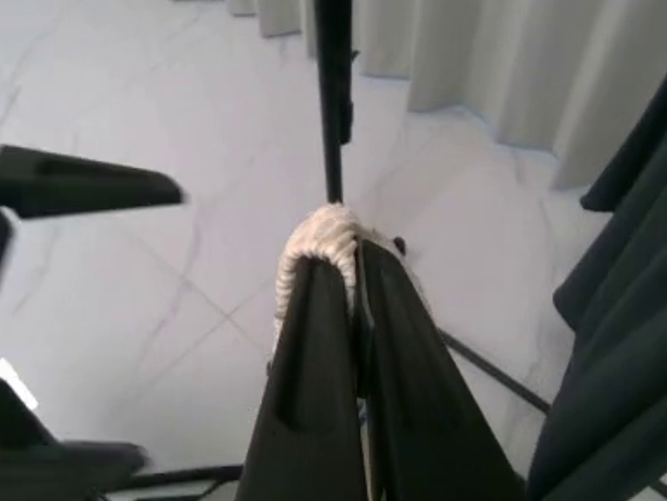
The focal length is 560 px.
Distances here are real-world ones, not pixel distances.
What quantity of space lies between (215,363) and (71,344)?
30.5 centimetres

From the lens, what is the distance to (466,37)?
130.4 cm

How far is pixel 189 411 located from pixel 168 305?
24.0 cm

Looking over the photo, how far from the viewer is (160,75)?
1593mm

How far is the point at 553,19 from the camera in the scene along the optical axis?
113.3 centimetres

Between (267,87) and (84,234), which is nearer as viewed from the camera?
(84,234)

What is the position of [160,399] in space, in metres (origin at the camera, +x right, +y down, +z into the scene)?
(-0.330, 0.283, 1.035)

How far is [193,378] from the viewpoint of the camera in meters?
1.059

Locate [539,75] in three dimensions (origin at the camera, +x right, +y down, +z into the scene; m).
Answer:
(0.441, -0.375, 1.235)

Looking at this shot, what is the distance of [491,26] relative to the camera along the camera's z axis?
4.096 ft

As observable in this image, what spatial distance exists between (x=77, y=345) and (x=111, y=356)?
0.264ft

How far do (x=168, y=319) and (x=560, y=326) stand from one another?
0.784m

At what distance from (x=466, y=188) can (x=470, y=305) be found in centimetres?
31.9

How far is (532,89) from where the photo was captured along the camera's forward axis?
126.7 centimetres

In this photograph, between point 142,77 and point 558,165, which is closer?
point 558,165

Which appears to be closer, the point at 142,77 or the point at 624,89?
the point at 624,89

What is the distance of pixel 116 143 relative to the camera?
1.435 meters

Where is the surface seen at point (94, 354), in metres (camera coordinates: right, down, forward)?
(-0.482, 0.209, 1.088)

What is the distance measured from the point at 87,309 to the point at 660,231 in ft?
3.434

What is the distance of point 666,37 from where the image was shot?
40.33 inches

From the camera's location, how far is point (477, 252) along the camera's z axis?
1.219 metres
